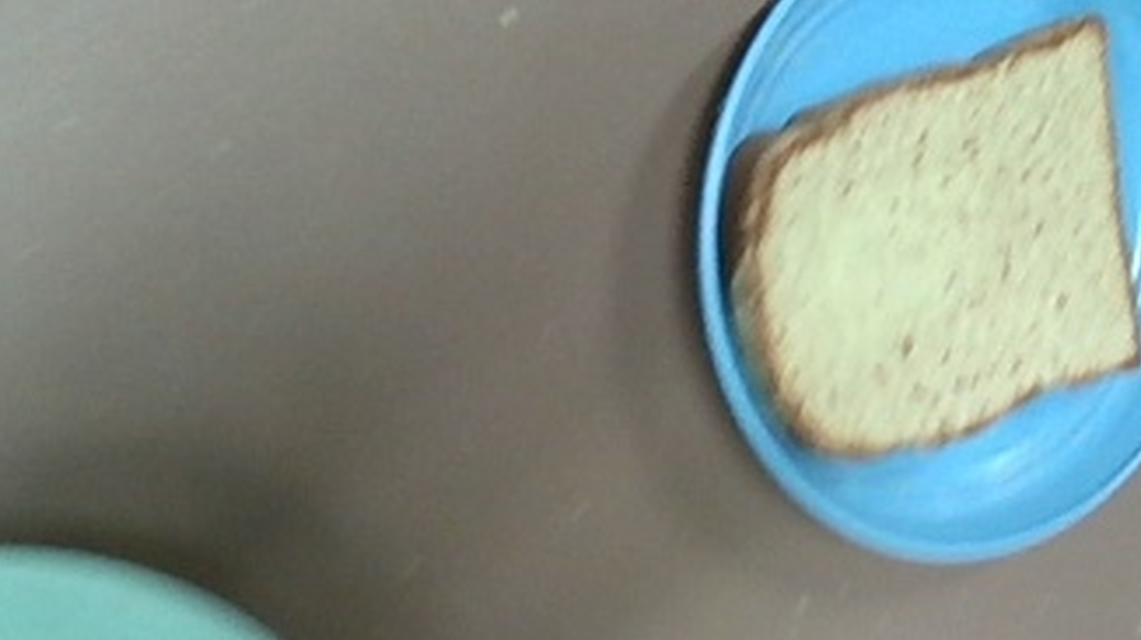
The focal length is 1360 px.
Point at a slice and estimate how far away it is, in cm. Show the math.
Position in the image: (936, 274)
Edges: (888, 83), (1003, 414)
Apparent size = √((1003 - 888)² + (414 - 83)²) = 350 px
Real size ≈ 10.8 cm
Distance from the camera = focal length · real size / apparent size = 1360 · 10.8 / 350 = 42.0 cm
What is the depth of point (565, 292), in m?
0.381
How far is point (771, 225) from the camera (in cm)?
37.7
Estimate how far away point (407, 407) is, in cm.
36.8
